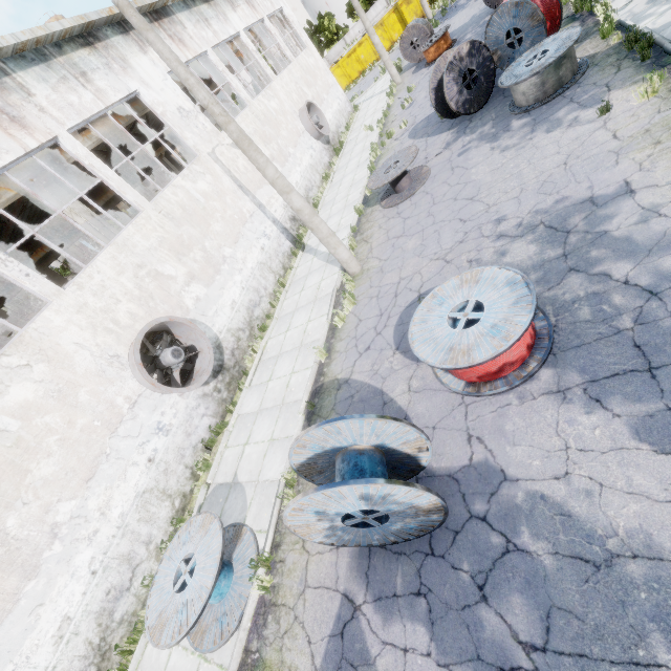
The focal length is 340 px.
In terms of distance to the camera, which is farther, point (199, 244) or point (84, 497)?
point (199, 244)

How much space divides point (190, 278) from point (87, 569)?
7.97 metres

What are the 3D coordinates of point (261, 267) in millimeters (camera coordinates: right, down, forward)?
(-3050, -2790, 13844)

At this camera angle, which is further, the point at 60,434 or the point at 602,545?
the point at 60,434

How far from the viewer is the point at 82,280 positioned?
866 centimetres

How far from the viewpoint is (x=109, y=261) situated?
9320 mm

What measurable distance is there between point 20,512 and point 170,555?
305 centimetres

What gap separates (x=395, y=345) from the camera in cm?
749

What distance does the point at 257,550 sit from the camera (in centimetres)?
648

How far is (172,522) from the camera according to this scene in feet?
28.0

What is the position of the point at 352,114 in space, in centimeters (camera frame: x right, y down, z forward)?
(130, -1655, 2516)

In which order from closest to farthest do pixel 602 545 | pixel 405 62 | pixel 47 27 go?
pixel 602 545
pixel 47 27
pixel 405 62

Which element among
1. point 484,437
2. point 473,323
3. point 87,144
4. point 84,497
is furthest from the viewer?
point 87,144

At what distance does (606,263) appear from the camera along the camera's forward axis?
541 centimetres

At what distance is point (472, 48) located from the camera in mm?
11039

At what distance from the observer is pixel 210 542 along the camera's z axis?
6.22m

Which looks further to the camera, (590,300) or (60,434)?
(60,434)

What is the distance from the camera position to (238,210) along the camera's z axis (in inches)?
543

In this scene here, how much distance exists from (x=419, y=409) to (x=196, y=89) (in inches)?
332

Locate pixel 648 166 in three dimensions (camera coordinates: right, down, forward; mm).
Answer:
(5590, -3024, 5992)

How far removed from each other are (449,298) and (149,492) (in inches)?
334

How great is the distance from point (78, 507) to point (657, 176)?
1298 cm

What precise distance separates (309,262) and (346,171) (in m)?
7.75
